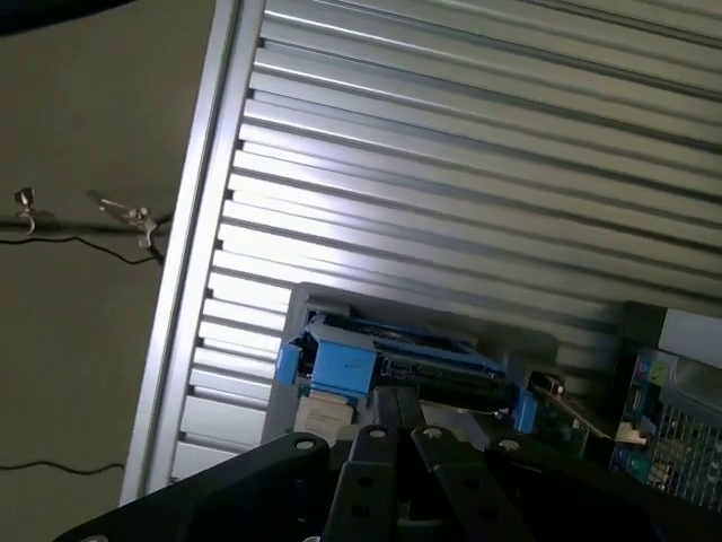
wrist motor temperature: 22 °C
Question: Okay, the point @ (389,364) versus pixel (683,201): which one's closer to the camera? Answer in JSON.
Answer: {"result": "point @ (389,364)"}

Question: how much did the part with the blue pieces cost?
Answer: can't tell from a photo

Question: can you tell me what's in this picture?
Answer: a black gripper reaches over a ridged silver metal surface with some computer-like hardware on it, including a part with blue pieces, next to a plain floor with thin dark cables.

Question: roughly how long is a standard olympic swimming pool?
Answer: an olympic swimming pool is 50 meters long.

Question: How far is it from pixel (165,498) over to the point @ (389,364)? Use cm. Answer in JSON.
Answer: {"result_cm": 13.1}

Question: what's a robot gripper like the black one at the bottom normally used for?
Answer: it's normally used for grabbing, holding and moving objects.

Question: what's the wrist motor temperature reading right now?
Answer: 22 °C

